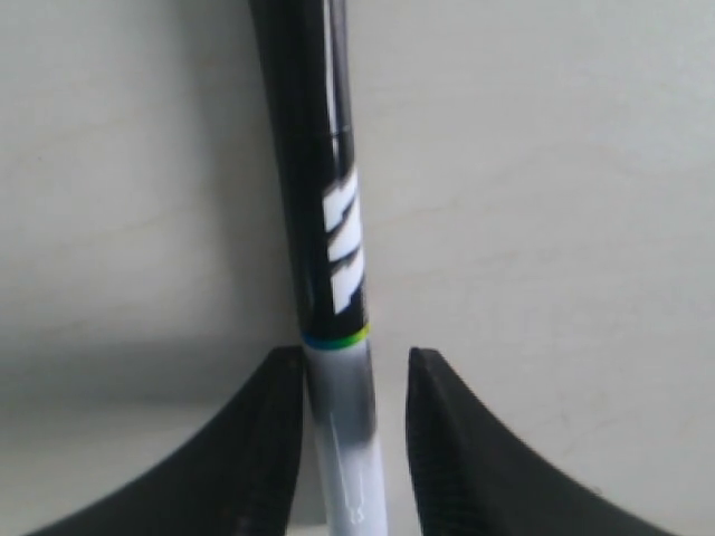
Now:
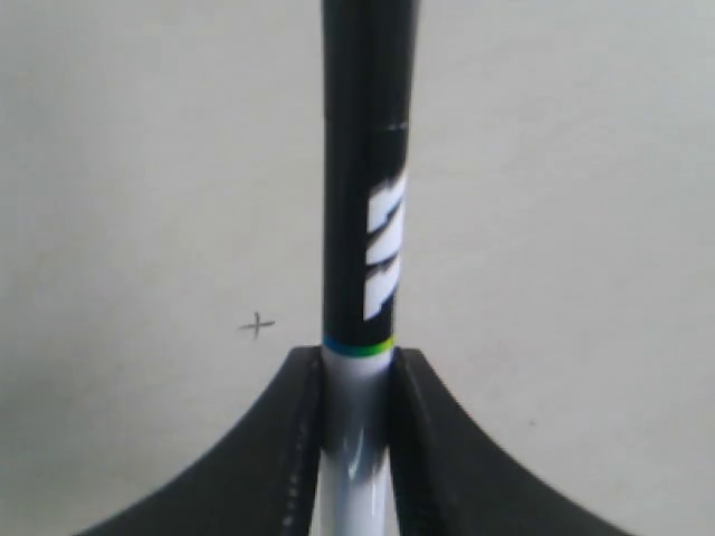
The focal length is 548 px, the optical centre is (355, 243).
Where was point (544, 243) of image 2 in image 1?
[698, 284]
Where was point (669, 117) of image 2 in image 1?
out of view
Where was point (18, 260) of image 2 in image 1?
[16, 121]
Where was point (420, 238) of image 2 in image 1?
[556, 237]
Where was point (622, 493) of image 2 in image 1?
out of view
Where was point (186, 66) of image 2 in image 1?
out of view
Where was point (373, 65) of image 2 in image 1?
moved
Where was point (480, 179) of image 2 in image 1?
[661, 181]
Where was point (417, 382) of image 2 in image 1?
on the gripper
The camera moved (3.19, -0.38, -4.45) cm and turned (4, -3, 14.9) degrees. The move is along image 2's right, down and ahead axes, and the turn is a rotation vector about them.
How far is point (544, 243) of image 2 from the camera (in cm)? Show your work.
In image 1: (698, 284)
Lens distortion: small
Without the rotation = (698, 284) rotated by (-4, 3, -14.9) degrees = (744, 227)
Disparity in x = 744 − 544 = 200 px
Pixels from centre = 744 − 355 = 389 px
Depth = (focal length × move right − pixels from centre × move ahead) / disparity = (548 × 3.19 − 389 × (-4.45)) / 200 = (1748.12 − (-1731.05)) / 200 = 3479.17 / 200 = 17.4 cm
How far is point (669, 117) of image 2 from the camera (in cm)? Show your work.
In image 1: out of view, so can't triangulate
Depth ≈ 17.0 cm
